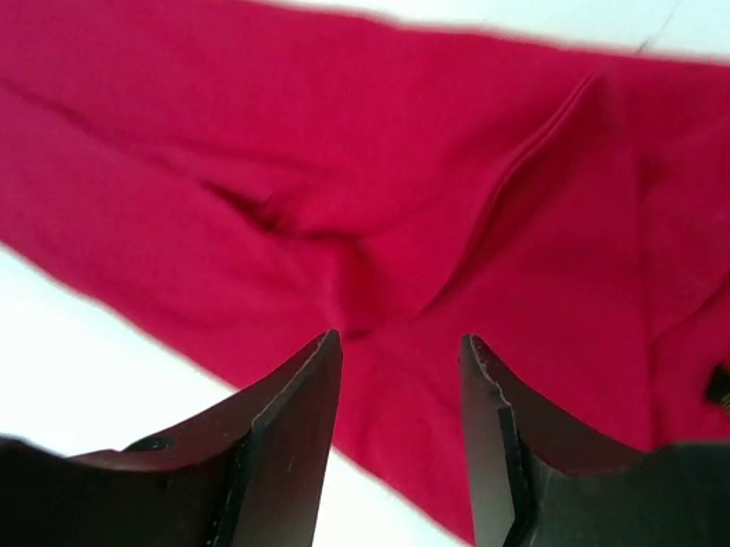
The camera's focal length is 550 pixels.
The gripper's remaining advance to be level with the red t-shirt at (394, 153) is 12.5 centimeters.
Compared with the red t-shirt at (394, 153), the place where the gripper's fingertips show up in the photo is lower.
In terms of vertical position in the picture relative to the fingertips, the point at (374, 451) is further down.
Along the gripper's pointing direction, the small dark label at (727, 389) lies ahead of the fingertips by 1.7 centimeters.
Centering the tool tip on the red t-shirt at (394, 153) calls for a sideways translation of 0.7 centimeters left.
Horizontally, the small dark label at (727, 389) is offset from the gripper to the right.
